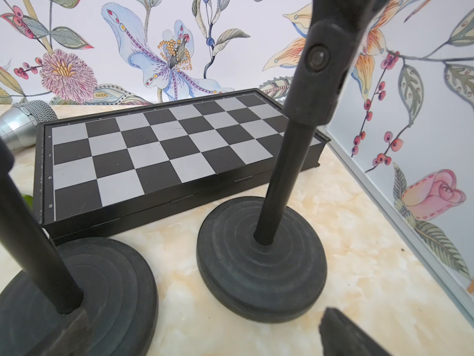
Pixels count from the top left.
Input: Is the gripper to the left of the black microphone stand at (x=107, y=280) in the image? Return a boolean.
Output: false
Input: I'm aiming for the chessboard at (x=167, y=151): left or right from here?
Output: left
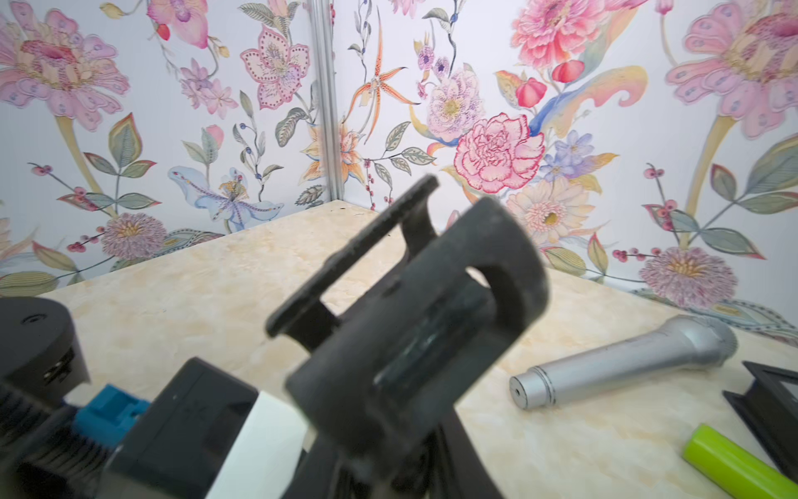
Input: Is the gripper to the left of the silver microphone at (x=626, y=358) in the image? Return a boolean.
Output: true
